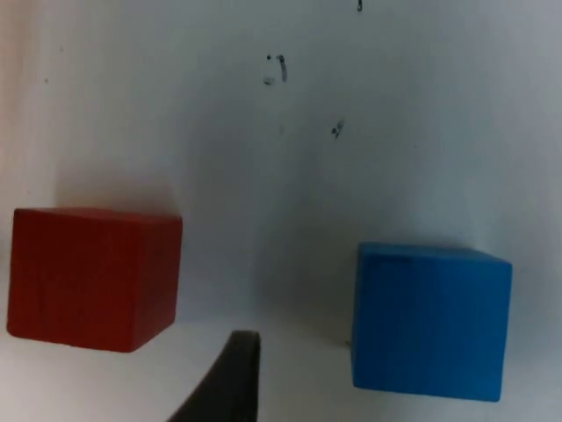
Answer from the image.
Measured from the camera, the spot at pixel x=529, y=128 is 22.3 cm away.
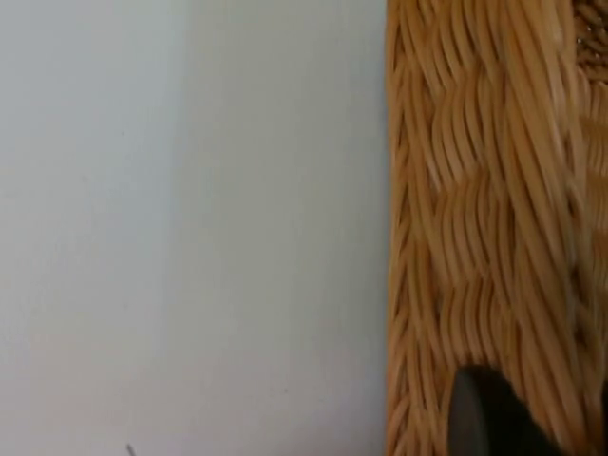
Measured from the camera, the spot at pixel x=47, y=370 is 13.8 cm away.
